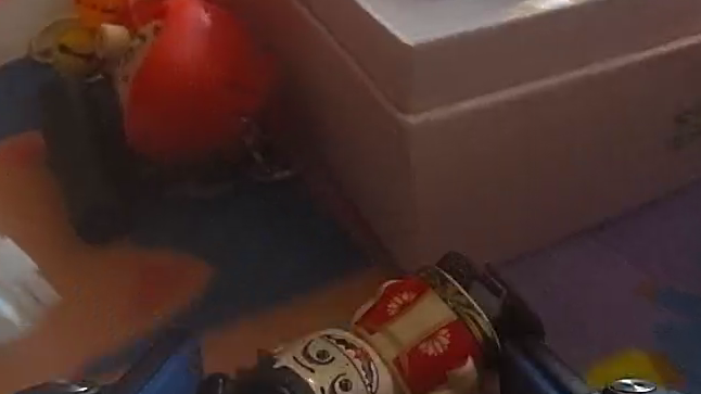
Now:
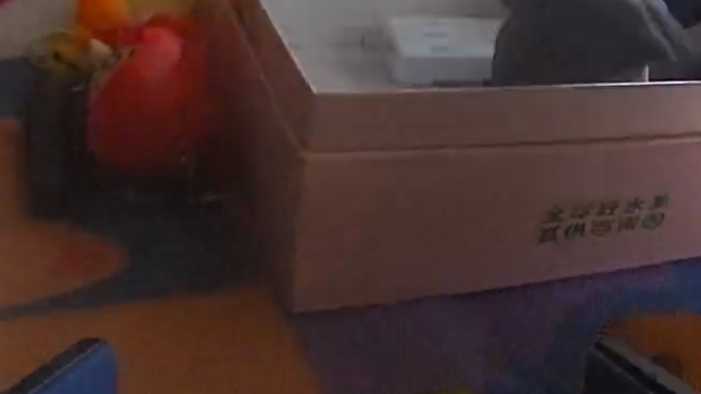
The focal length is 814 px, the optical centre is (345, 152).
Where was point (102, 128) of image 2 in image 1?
[144, 127]
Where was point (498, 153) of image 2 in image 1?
[618, 67]
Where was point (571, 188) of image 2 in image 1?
[694, 87]
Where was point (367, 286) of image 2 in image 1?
[495, 244]
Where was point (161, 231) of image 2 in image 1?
[239, 228]
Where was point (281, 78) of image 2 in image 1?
[350, 30]
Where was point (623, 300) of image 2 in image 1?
out of view
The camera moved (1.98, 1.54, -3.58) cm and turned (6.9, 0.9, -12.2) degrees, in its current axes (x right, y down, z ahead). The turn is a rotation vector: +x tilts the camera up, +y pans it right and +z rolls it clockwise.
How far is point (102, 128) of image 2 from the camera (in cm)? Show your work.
In image 1: (144, 127)
Lens distortion: too large to triangulate
Estimated depth ≈ 26.1 cm
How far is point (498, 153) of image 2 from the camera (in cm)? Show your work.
In image 1: (618, 67)
Lens distortion: too large to triangulate
Estimated depth ≈ 22.0 cm
